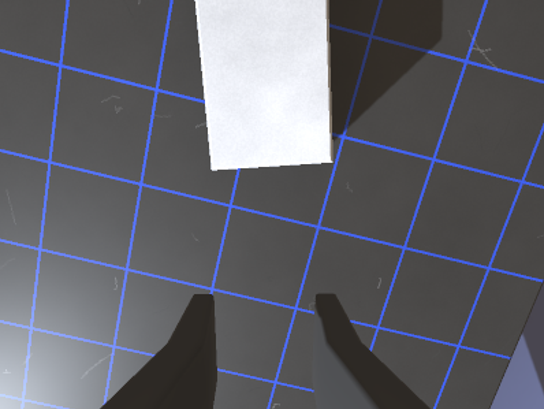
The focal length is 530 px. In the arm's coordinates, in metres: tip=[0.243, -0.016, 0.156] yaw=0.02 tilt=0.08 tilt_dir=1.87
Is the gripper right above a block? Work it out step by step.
Block: at (264, 54)
Going straight down, the gripper lands at: (271, 206)
Offset right in the image ≈ -0.002 m
Offset up in the image ≈ 0.063 m
Image right, in the arm's axes = (cos(yaw), sin(yaw)) = (cos(0.02), sin(0.02)) = (1.000, 0.020)
Image up, in the arm's axes = (-sin(yaw), cos(yaw)) = (-0.020, 1.000)
Move = offset right × image right + offset up × image up = -0.002 × (1.000, 0.020) + 0.063 × (-0.020, 1.000) = (-0.003, 0.063) m
Goal = tip + move = (0.243, -0.016) + (-0.003, 0.063) = (0.240, 0.047) m
Distance to move = √((-0.003)² + 0.063²) = 0.063 m
Lined up (within 0.02 m)? 0.063 ≥ 0.02, so no
